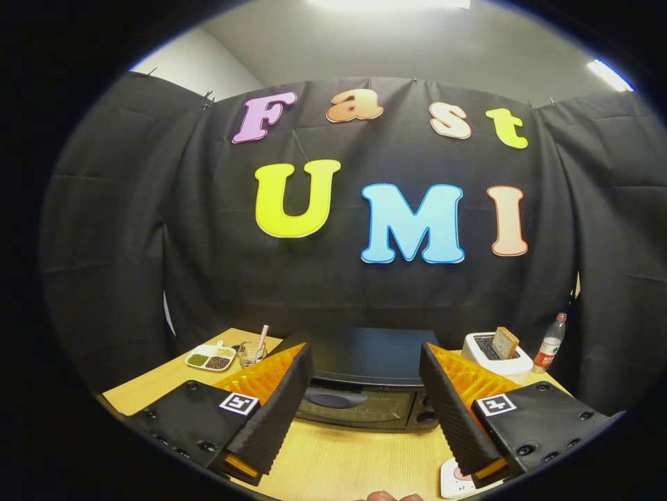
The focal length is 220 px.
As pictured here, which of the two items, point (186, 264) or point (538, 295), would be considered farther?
point (186, 264)

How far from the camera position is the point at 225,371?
49.9 centimetres

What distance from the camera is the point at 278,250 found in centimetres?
75.0

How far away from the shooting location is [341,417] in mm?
295

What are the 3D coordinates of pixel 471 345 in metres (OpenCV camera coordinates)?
(0.299, 0.248, 0.388)

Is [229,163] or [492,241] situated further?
[229,163]

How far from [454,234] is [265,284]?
670mm

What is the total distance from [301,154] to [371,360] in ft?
2.455

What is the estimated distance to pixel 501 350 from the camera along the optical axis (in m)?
0.344

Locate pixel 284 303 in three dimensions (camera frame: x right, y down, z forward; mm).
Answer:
(-176, 207, 752)

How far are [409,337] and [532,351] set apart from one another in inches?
27.69

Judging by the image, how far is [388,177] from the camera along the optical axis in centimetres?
68.0

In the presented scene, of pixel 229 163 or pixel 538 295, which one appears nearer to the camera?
pixel 538 295

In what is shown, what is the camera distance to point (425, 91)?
634 millimetres

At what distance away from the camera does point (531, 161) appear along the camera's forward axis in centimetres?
56.1

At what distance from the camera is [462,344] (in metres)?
0.640

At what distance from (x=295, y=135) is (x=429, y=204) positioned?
57.3 centimetres

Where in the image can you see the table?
[346,463]
